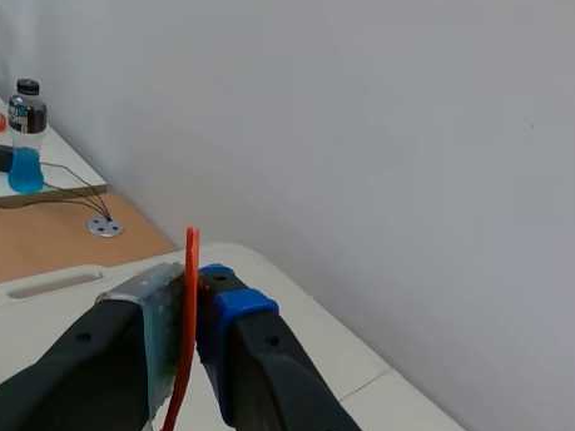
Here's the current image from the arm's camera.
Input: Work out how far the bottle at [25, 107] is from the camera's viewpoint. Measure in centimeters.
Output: Looks like 90.8 centimeters.
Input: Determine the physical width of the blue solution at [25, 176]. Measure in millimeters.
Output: That'd be about 62 millimeters.
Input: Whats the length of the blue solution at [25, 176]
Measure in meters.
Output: 0.089 meters, roughly.
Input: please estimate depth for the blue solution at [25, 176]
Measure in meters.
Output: It's about 1.005 meters away.
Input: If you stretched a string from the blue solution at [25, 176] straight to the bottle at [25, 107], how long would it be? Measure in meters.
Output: Somewhere around 0.152 meters.
